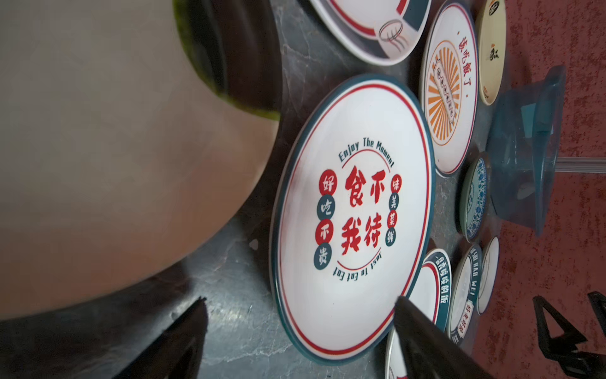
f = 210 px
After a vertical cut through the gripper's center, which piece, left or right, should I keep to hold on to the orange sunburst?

Right

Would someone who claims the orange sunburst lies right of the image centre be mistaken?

No

